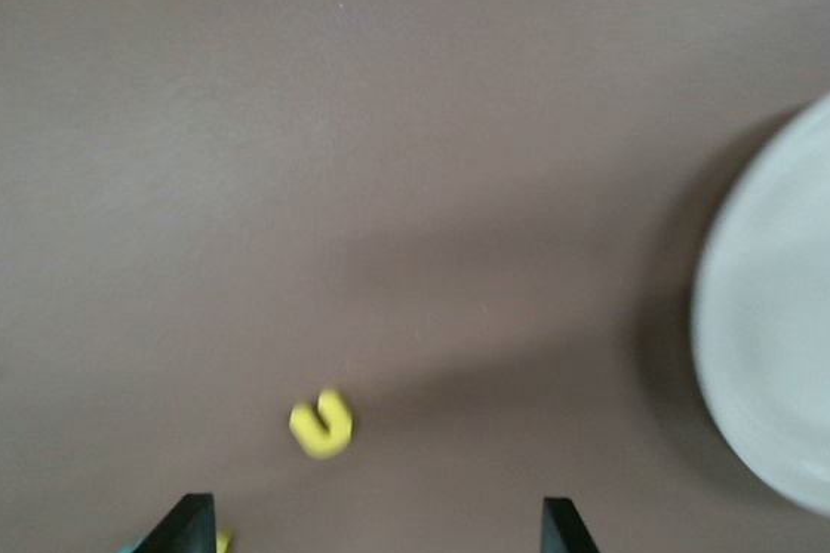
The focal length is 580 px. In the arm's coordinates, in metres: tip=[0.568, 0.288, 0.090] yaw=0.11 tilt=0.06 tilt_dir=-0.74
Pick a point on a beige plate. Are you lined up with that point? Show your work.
Beige plate: pixel (804, 316)
Spot straight below the gripper: (387, 397)
Gap right in the picture ≈ 0.190 m
Gap up in the picture ≈ 0.036 m
Picture right, in the arm's axes = (cos(yaw), sin(yaw)) = (cos(0.11), sin(0.11)) = (0.994, 0.110)
Picture up, in the arm's axes = (-sin(yaw), cos(yaw)) = (-0.110, 0.994)
Move = gap right · picture right + gap up · picture up = 0.190 · (0.994, 0.110) + 0.036 · (-0.110, 0.994) = (0.185, 0.057) m
Target = tip + move = (0.568, 0.288) + (0.185, 0.057) = (0.753, 0.345) m
Length of the move = √(0.185² + 0.057²) = 0.194 m
Lined up (within 0.02 m)? 0.194 ≥ 0.02, so no
